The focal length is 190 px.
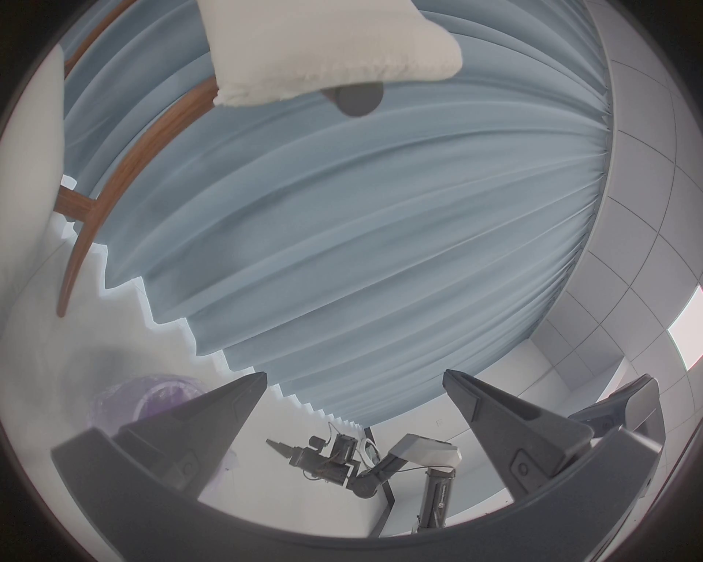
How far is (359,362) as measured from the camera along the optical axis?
96.8 cm

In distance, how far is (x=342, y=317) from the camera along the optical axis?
67.0 centimetres

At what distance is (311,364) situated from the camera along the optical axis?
0.813 meters

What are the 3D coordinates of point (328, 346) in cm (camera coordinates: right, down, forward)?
(-10.8, 29.1, 82.6)

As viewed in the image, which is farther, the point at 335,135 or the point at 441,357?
the point at 441,357

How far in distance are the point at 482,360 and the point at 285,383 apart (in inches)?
77.00

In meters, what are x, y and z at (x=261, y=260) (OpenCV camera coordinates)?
(-0.213, -0.051, 0.419)

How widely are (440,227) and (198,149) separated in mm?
679

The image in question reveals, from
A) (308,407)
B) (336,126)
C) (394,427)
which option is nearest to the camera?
(336,126)

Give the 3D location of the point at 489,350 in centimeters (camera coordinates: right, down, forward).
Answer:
(136.7, 68.0, 156.0)

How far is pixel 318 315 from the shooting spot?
0.672 meters

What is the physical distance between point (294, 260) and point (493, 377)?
8.864 ft

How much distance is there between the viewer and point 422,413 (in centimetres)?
205.7

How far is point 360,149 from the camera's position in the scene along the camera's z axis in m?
0.384

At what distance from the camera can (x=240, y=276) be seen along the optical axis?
1.394ft

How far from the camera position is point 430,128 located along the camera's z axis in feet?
1.211

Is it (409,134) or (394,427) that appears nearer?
(409,134)

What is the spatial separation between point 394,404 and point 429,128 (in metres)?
2.127

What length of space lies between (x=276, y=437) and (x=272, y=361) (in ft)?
1.315

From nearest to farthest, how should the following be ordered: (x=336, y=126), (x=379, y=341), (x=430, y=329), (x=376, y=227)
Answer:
(x=336, y=126) → (x=376, y=227) → (x=379, y=341) → (x=430, y=329)

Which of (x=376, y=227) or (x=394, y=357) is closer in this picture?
(x=376, y=227)

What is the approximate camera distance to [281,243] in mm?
419

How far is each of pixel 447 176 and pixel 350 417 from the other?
204.9 cm
